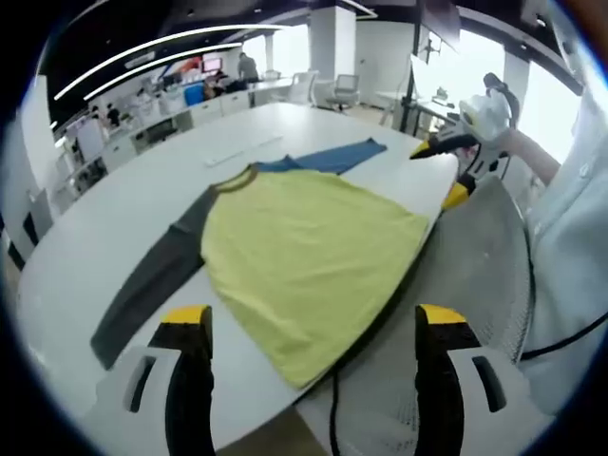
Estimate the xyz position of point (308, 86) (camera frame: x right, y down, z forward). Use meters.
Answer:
(-0.049, -1.781, 2.205)

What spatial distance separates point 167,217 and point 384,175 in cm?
54.3

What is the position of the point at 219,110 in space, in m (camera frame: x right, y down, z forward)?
(-1.127, -1.378, 2.006)

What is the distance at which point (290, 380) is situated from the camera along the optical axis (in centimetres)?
17.7

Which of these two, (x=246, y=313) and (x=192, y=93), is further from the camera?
(x=192, y=93)

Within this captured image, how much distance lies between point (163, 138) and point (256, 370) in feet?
11.107

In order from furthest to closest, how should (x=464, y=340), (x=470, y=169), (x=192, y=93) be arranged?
1. (x=192, y=93)
2. (x=470, y=169)
3. (x=464, y=340)

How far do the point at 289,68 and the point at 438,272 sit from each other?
272.87 inches

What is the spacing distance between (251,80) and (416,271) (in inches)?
206.52

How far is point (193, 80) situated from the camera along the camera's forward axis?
4198mm

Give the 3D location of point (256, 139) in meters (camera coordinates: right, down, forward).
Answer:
(-0.204, -0.312, 0.685)

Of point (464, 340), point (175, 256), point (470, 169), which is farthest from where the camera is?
point (175, 256)

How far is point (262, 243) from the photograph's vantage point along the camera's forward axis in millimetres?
327

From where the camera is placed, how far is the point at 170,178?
50.8 centimetres

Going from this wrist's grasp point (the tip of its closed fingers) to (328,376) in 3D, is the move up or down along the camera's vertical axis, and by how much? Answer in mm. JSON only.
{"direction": "down", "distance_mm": 130}

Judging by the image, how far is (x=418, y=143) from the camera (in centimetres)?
69.7

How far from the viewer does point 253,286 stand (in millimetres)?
269

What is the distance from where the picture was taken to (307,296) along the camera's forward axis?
10.27 inches

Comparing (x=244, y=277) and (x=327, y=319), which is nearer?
(x=327, y=319)

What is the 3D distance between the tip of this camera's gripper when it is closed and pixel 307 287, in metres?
0.152

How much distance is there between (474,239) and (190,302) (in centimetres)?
54.3

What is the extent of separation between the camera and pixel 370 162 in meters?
0.541

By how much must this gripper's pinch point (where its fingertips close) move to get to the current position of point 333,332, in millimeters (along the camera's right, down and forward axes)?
(30, 85, 100)

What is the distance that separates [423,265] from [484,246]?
0.180 m

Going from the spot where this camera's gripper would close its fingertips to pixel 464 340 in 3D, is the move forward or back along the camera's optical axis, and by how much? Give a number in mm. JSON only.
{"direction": "back", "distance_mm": 62}

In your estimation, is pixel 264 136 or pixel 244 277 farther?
pixel 264 136

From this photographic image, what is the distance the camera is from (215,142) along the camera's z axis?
694 millimetres
